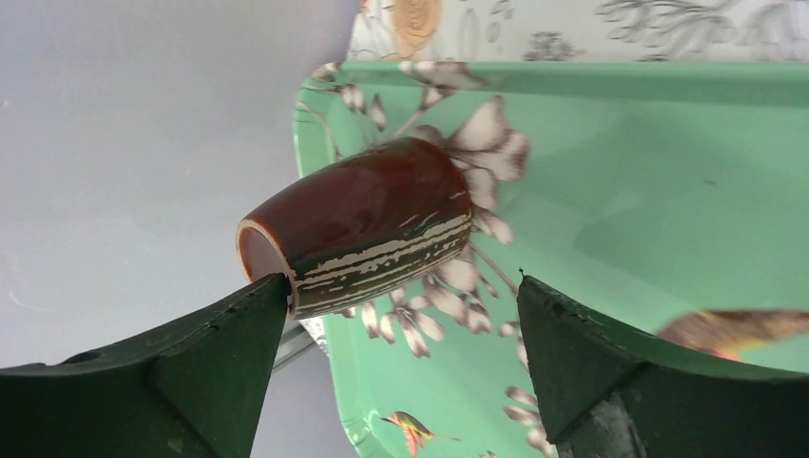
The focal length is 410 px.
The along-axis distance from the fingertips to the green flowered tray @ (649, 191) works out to 1.5 centimeters.
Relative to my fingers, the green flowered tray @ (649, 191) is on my right.
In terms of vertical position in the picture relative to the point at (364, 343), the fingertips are further up.
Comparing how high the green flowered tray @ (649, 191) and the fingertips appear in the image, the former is higher.
